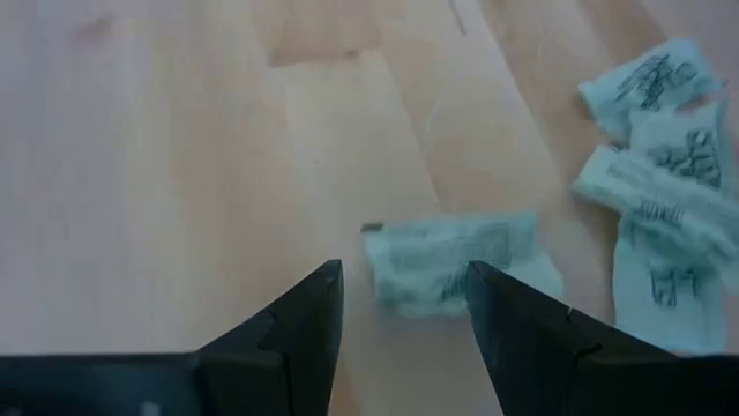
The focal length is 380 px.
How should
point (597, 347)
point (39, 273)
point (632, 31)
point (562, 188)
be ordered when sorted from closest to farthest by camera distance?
1. point (597, 347)
2. point (39, 273)
3. point (562, 188)
4. point (632, 31)

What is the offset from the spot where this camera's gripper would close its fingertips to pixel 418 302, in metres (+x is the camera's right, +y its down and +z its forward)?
(0.004, 0.008, 0.002)

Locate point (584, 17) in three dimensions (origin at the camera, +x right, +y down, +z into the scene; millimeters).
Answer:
(89, -81, 155)

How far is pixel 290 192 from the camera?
0.395 ft

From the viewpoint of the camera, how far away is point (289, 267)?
113 mm

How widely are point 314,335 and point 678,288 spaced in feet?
0.374

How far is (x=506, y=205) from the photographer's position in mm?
126

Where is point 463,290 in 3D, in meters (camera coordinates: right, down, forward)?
(0.027, 0.024, 0.113)

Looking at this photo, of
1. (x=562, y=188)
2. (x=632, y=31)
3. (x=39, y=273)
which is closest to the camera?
(x=39, y=273)

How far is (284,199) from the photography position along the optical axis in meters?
0.120

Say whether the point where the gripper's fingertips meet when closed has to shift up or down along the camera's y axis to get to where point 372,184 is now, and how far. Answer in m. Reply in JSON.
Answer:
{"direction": "up", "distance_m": 0.028}

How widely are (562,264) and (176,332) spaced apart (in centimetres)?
12.0

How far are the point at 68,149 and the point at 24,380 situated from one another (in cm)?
11.0

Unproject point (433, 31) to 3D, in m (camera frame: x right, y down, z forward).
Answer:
(0.024, -0.070, 0.145)

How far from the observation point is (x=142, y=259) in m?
0.110

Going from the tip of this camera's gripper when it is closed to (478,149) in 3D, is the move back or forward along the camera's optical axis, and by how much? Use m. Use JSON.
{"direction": "forward", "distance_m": 0.022}

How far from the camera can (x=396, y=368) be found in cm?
10.7

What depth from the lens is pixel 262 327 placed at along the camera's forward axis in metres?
0.066

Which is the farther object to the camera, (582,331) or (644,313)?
(644,313)

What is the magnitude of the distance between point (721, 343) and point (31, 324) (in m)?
0.202

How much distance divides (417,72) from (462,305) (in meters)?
0.085

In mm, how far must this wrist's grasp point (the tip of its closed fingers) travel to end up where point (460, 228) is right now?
23

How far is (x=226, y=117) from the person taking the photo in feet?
0.414

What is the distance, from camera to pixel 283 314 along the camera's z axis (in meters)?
0.071

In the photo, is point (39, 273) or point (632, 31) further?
point (632, 31)

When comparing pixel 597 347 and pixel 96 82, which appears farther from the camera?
pixel 96 82
